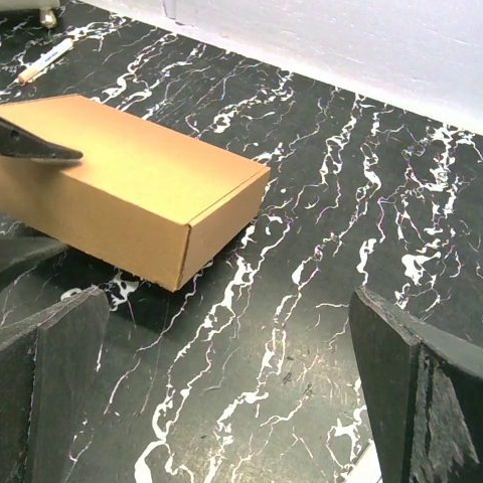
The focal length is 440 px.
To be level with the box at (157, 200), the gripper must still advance 170 mm.
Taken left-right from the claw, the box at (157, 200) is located 63 mm left.
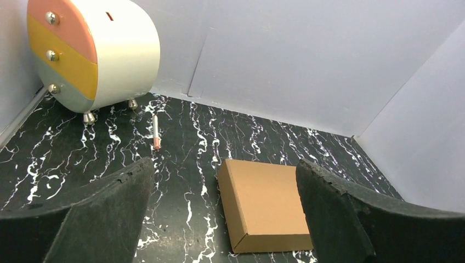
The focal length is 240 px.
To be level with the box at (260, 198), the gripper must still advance 125 mm.
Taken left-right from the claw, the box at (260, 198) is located 68 mm right.
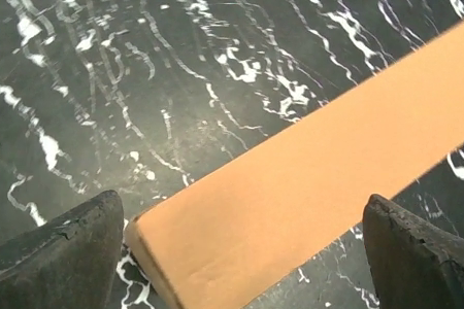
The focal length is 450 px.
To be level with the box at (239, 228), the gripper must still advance 22 mm.
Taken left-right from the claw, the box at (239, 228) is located 2 mm left.
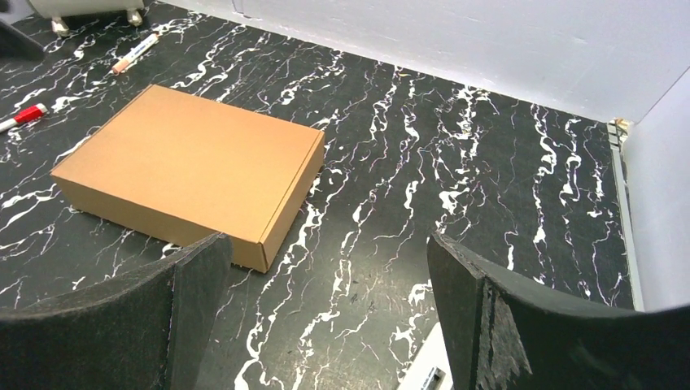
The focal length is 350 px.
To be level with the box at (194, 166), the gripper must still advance 208 mm.
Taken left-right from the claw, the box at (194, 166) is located 163 mm left.
